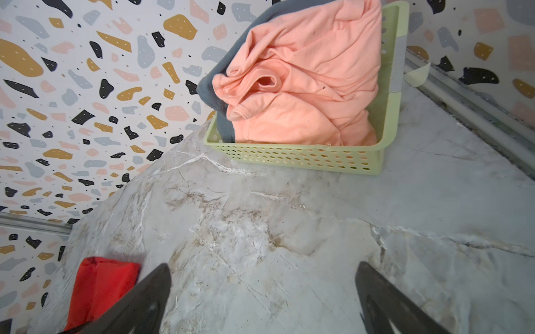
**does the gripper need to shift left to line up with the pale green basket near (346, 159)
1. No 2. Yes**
1.

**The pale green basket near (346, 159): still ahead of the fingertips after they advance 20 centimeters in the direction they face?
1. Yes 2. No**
2.

